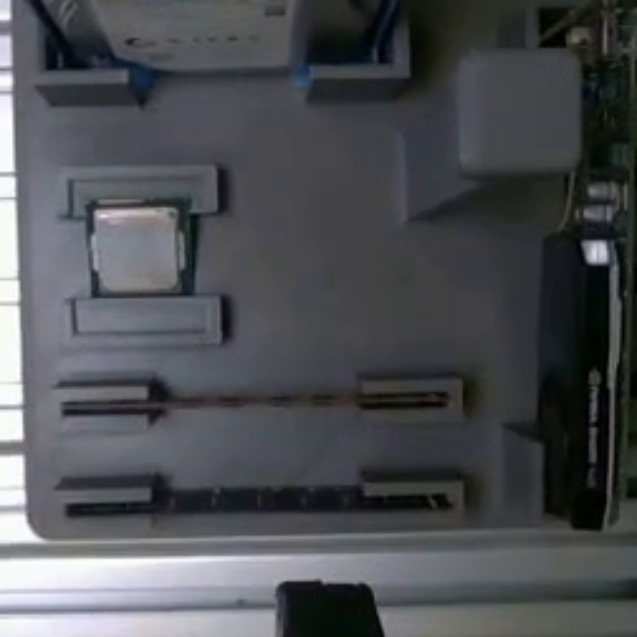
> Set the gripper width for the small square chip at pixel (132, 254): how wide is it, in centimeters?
3.5 cm
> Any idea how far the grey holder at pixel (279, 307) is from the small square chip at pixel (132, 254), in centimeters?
5.7 cm
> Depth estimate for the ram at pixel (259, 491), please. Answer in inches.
14.5 in
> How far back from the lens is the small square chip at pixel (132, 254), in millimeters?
358 mm
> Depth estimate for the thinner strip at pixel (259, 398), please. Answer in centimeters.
36.6 cm
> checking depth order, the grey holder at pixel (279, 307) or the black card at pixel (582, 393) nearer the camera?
the black card
